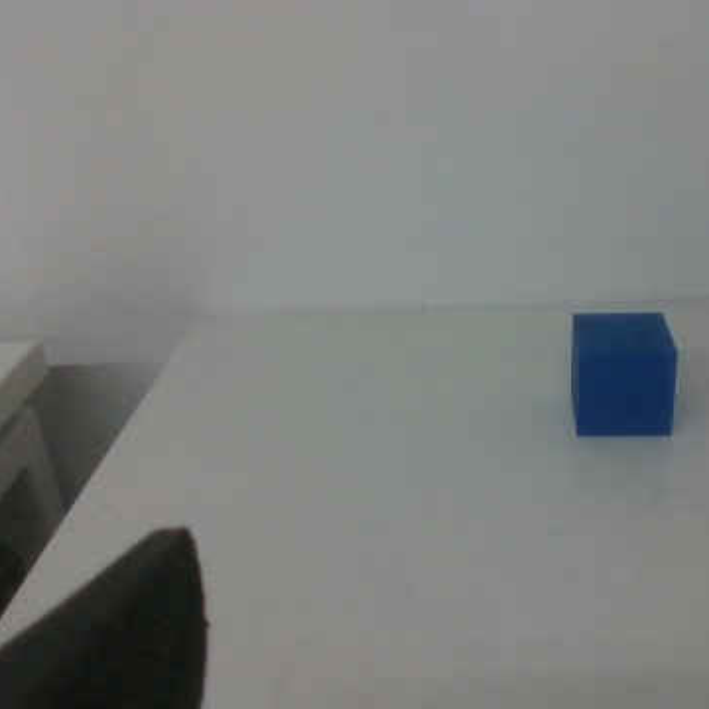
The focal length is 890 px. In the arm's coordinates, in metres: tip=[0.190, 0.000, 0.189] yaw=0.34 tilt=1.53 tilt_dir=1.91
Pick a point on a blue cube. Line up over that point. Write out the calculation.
Blue cube: pixel (625, 371)
Spot straight below the gripper: below the picture
Error right in the picture ≈ 0.080 m
Error up in the picture ≈ 0.323 m
Picture right, in the arm's axes = (cos(yaw), sin(yaw)) = (cos(0.34), sin(0.34)) = (0.943, 0.333)
Picture up, in the arm's axes = (-sin(yaw), cos(yaw)) = (-0.333, 0.943)
Move = error right * picture right + error up * picture up = 0.080 * (0.943, 0.333) + 0.323 * (-0.333, 0.943) = (-0.032, 0.331) m
Target = tip + move = (0.190, 0.000) + (-0.032, 0.331) = (0.158, 0.331) m
Distance to move = sqrt((-0.032)^2 + 0.331^2) = 0.333 m
Already lined up (within 0.02 m)? 0.333 >= 0.02, so no
